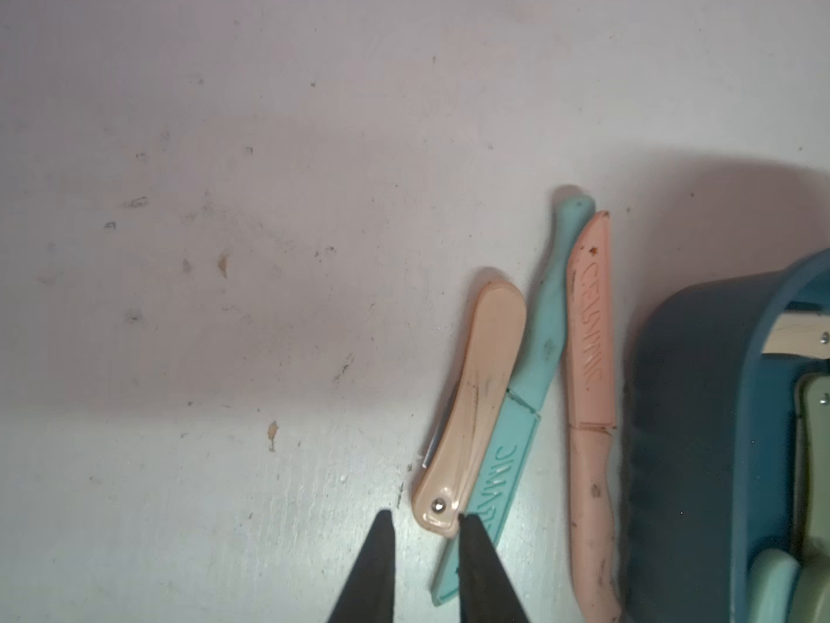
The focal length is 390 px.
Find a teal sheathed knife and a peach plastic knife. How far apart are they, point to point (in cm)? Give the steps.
Teal sheathed knife: pixel (545, 339), depth ≈ 16.3 cm
Peach plastic knife: pixel (591, 395), depth ≈ 16.4 cm
Gap in the image plane ≈ 3.0 cm
Depth gap = 16.4 - 16.3 = 0.1 cm
Distance = √(gap in the image plane² + depth gap²) = √(3.0² + 0.1²) = 3.0 cm
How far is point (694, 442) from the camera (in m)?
0.129
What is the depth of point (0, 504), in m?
0.133
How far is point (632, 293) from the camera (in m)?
0.181
